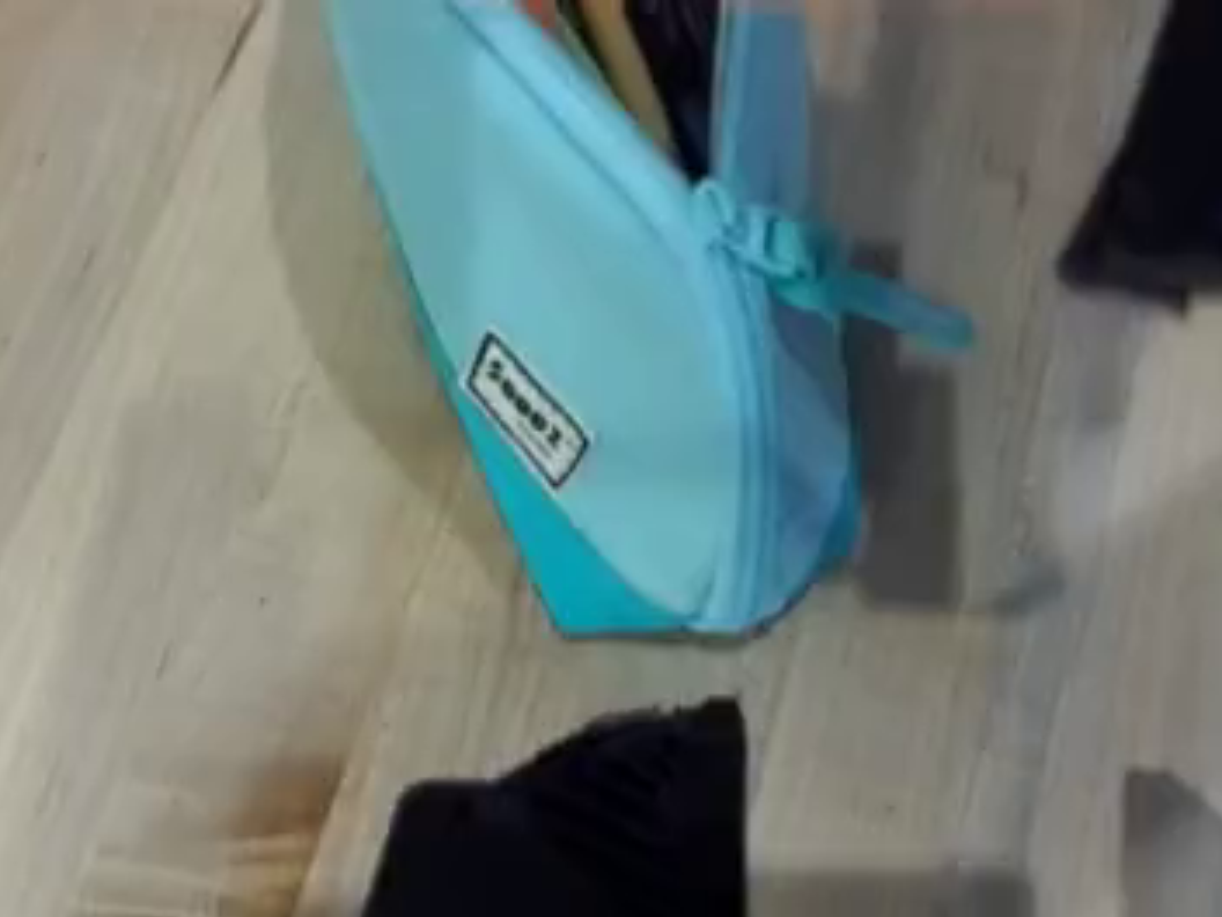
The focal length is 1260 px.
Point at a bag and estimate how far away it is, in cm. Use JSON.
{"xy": [637, 293], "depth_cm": 23.5}
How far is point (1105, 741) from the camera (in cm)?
30.2
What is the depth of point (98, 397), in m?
0.305
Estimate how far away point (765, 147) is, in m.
0.237
